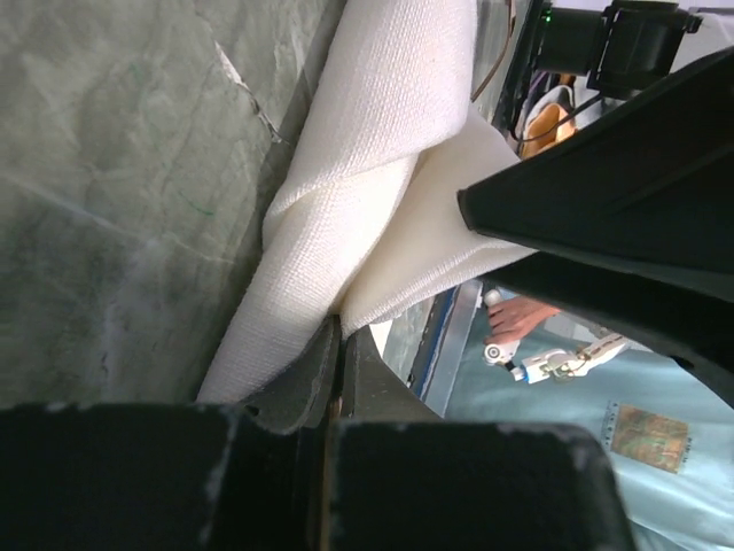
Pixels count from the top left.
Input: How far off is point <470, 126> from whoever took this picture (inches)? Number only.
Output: 6.4
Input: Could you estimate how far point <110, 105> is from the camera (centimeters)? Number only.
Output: 6.1
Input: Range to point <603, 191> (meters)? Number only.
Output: 0.116
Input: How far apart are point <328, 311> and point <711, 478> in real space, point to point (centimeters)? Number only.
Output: 90.7
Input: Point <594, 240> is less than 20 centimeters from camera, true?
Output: Yes
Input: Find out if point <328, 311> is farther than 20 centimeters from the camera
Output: No
